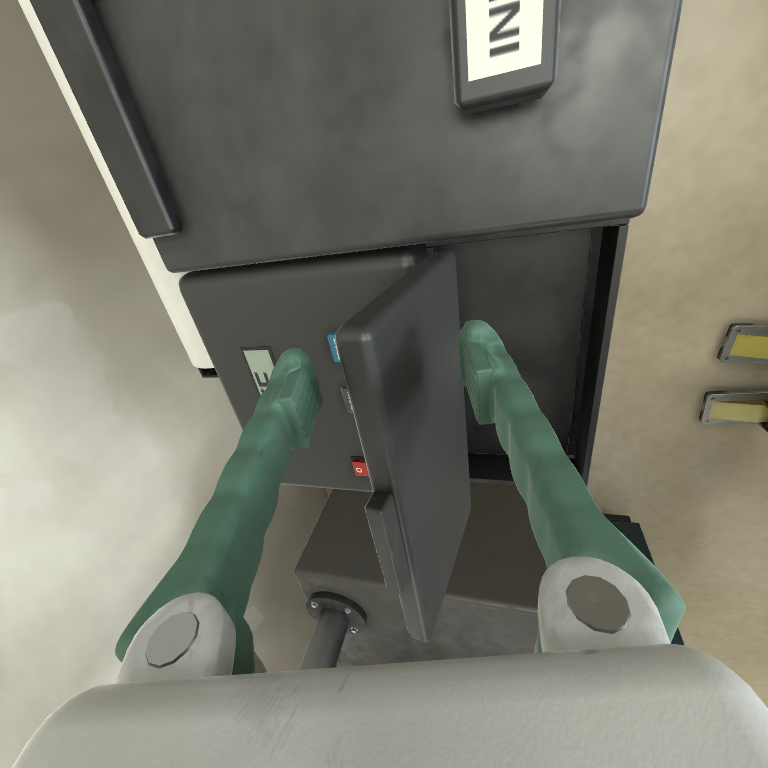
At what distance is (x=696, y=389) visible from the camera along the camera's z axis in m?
1.064

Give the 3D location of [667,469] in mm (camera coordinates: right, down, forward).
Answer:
(937, 282, 1225)

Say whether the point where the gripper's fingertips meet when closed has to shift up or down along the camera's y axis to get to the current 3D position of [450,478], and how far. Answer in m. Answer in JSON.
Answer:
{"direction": "down", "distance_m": 0.077}

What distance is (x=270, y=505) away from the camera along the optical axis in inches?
4.69

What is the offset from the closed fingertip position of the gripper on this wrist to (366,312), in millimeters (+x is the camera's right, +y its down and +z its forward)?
(-9, -23, -18)

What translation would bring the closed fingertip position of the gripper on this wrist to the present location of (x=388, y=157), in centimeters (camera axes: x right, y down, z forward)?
(0.1, -12.6, 4.3)

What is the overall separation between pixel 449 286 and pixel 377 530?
146mm

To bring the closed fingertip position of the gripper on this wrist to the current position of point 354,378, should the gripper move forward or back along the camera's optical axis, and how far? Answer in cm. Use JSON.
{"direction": "back", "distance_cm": 2.2}

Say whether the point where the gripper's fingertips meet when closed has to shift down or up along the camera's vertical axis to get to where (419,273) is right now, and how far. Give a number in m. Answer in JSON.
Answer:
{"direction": "up", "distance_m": 0.051}

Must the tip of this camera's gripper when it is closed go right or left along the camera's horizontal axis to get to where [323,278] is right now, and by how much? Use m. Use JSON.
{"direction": "left", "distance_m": 0.046}

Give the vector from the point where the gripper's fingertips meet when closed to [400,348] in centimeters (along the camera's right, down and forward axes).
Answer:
(0.6, -0.8, -0.8)

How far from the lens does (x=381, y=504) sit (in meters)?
0.178

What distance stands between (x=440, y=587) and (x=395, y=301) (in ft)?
0.711

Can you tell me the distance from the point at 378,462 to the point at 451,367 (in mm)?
98

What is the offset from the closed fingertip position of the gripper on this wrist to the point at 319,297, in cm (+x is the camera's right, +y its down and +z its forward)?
(-5.0, -5.8, 10.3)

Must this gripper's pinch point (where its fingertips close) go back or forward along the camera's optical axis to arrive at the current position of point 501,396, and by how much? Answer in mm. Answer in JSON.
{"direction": "back", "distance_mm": 53}

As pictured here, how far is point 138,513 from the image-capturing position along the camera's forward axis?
0.796 metres

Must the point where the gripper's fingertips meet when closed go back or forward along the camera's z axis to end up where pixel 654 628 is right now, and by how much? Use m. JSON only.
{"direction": "back", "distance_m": 0.119}

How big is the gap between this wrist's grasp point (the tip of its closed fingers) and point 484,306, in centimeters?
17.8

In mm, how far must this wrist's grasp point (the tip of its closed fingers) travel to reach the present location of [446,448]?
101
